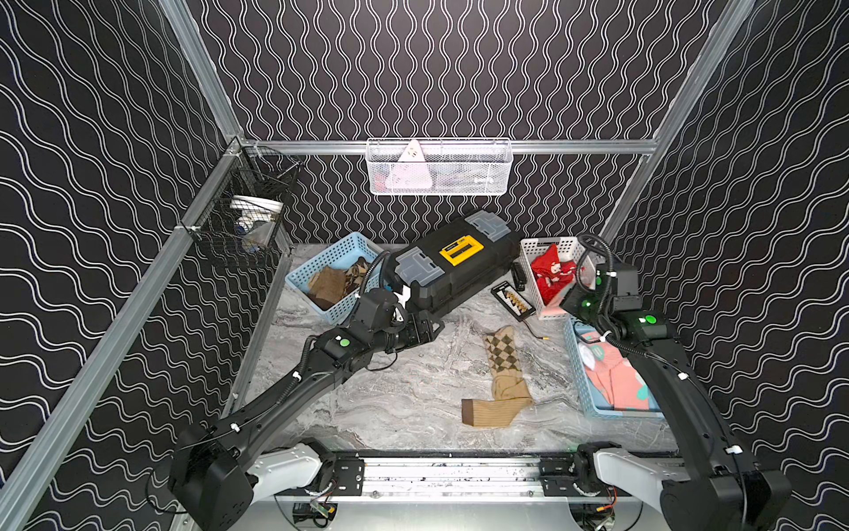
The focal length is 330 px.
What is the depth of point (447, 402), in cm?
87.0
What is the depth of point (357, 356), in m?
0.548
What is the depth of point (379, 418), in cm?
84.8
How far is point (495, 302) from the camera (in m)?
1.075
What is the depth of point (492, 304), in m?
1.070
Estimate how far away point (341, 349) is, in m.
0.549
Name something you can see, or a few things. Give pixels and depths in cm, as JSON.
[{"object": "brown sock", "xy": [326, 289], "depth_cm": 99.9}, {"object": "red black cable yellow plug", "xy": [541, 338], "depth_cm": 98.5}, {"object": "tan plain sock", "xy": [512, 394], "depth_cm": 87.6}, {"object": "black stapler", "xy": [518, 275], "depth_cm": 111.0}, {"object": "black board yellow connectors", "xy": [512, 299], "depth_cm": 105.9}]
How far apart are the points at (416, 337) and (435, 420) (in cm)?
30.9
